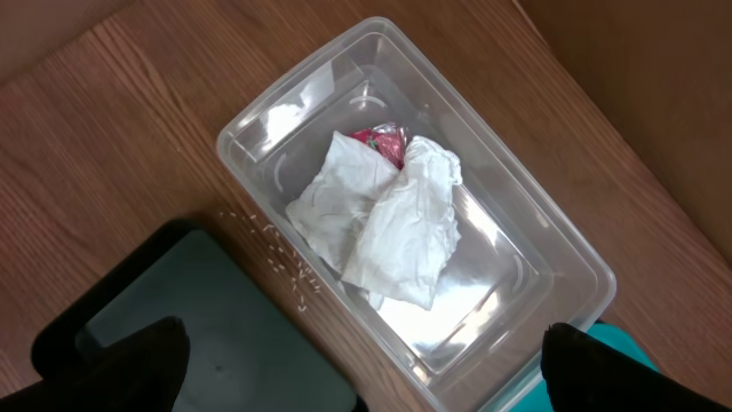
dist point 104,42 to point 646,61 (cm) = 56
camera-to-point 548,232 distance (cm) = 35
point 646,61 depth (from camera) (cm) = 36
